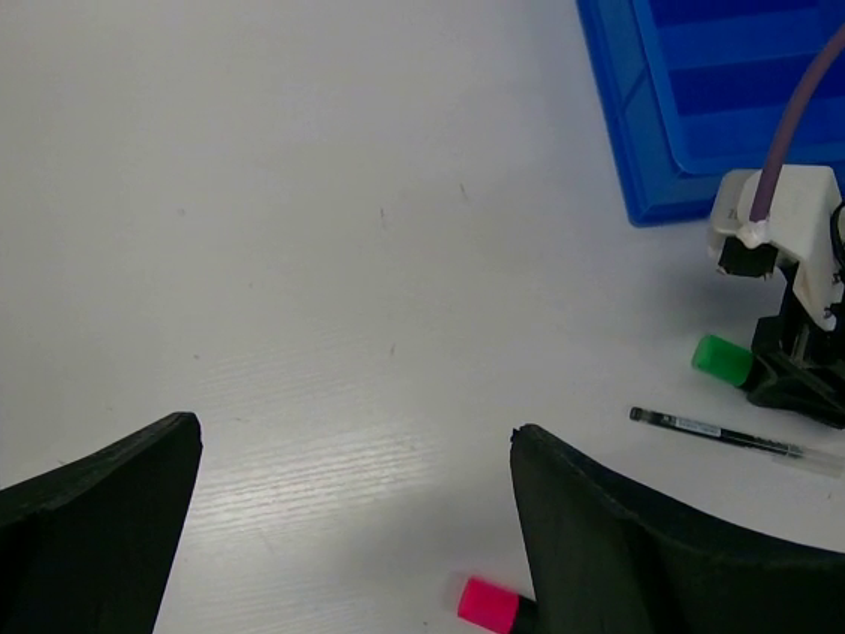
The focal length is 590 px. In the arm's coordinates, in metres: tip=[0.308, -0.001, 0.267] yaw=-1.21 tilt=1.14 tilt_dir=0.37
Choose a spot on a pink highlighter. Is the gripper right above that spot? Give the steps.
Pink highlighter: pixel (491, 603)
Spot straight below the gripper: (378, 486)
Gap right in the picture ~ 0.071 m
Gap up in the picture ~ -0.073 m
Picture right, in the arm's axes = (cos(yaw), sin(yaw)) = (cos(-1.21), sin(-1.21)) = (0.353, -0.936)
Picture up, in the arm's axes = (-sin(yaw), cos(yaw)) = (0.936, 0.353)
Move = gap right * picture right + gap up * picture up = 0.071 * (0.353, -0.936) + (-0.073) * (0.936, 0.353) = (-0.043, -0.092) m
New position = tip + move = (0.308, -0.001) + (-0.043, -0.092) = (0.265, -0.093) m
Length of the move = sqrt((-0.043)**2 + (-0.092)**2) = 0.102 m
Lined up (within 0.02 m)? 0.102 >= 0.02, so no
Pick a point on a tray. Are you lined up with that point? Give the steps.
Tray: pixel (645, 135)
Spot straight below the gripper: (378, 486)
Gap right in the picture ~ 0.181 m
Gap up in the picture ~ 0.230 m
Picture right, in the arm's axes = (cos(yaw), sin(yaw)) = (cos(-1.21), sin(-1.21)) = (0.353, -0.936)
Picture up, in the arm's axes = (-sin(yaw), cos(yaw)) = (0.936, 0.353)
Move = gap right * picture right + gap up * picture up = 0.181 * (0.353, -0.936) + 0.230 * (0.936, 0.353) = (0.279, -0.088) m
New position = tip + move = (0.308, -0.001) + (0.279, -0.088) = (0.587, -0.089) m
Length of the move = sqrt(0.279**2 + (-0.088)**2) = 0.293 m
Lined up (within 0.02 m)? 0.293 >= 0.02, so no
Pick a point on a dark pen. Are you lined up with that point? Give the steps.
Dark pen: pixel (735, 435)
Spot straight below the gripper: (378, 486)
Gap right in the picture ~ 0.240 m
Gap up in the picture ~ 0.033 m
Picture right, in the arm's axes = (cos(yaw), sin(yaw)) = (cos(-1.21), sin(-1.21)) = (0.353, -0.936)
Picture up, in the arm's axes = (-sin(yaw), cos(yaw)) = (0.936, 0.353)
Move = gap right * picture right + gap up * picture up = 0.240 * (0.353, -0.936) + 0.033 * (0.936, 0.353) = (0.116, -0.213) m
New position = tip + move = (0.308, -0.001) + (0.116, -0.213) = (0.424, -0.214) m
Length of the move = sqrt(0.116**2 + (-0.213)**2) = 0.243 m
Lined up (within 0.02 m)? 0.243 >= 0.02, so no
